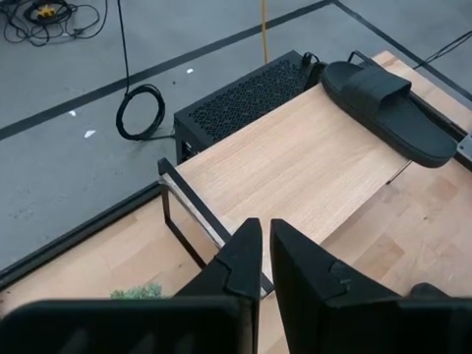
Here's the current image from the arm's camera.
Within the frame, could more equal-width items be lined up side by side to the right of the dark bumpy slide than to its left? No
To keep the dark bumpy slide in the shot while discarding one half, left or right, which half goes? Left
